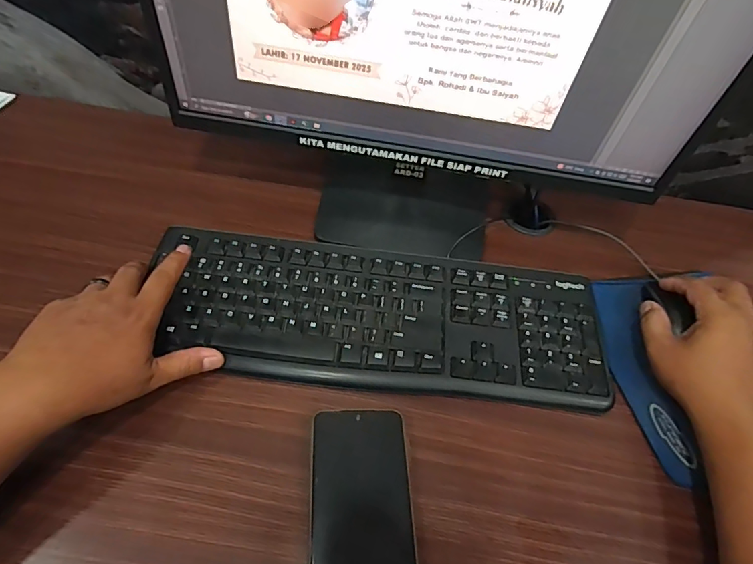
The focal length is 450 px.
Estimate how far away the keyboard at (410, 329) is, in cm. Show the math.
Endpoints: (167, 303), (605, 358)
Real span ≈ 42.0 cm
Span in pixels = √((605 − 167)² + (358 − 303)²) = 441 px
Depth = focal length × real span ÷ span in pixels = 450 × 42.0 ÷ 441 = 42.9 cm
